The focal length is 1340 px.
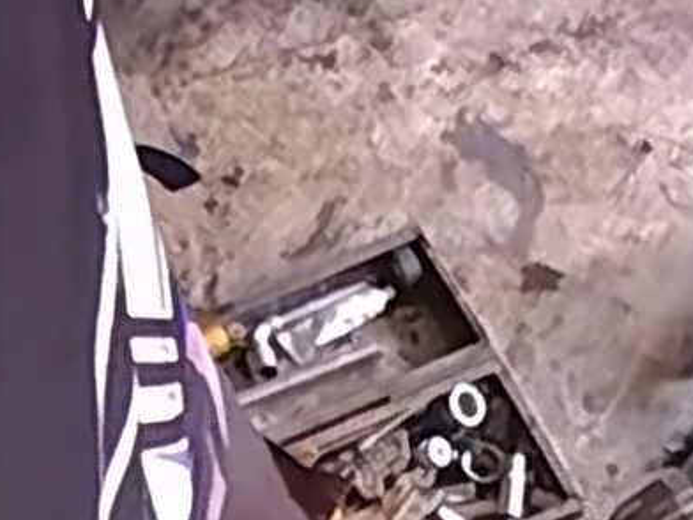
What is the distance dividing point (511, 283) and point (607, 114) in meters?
0.266

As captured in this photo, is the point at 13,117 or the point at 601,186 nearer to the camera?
the point at 13,117

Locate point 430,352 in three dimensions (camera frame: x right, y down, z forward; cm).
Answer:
(9.0, 10.0, 145.4)

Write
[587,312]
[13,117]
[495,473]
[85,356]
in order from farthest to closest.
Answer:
[587,312] → [495,473] → [85,356] → [13,117]

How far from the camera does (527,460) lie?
1.398 m

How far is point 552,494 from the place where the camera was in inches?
54.47

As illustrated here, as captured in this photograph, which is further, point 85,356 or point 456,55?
point 456,55

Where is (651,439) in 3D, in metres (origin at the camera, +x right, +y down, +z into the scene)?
(0.325, 0.191, 1.456)

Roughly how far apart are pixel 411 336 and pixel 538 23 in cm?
48.5

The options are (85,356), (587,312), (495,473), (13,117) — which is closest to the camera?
(13,117)

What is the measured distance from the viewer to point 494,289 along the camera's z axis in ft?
5.052

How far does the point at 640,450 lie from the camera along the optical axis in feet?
4.802

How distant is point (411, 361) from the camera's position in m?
1.450

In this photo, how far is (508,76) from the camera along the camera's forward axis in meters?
1.670

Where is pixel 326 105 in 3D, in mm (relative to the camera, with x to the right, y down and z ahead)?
(-25, -190, 1646)

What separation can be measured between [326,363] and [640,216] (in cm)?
42.6

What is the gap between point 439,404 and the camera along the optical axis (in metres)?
1.418

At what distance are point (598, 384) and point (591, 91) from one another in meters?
0.386

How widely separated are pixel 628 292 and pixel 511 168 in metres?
0.202

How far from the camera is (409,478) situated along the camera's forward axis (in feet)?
4.542

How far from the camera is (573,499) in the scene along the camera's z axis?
1362 millimetres

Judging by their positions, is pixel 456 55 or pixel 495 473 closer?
pixel 495 473

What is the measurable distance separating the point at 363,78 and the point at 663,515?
647 millimetres
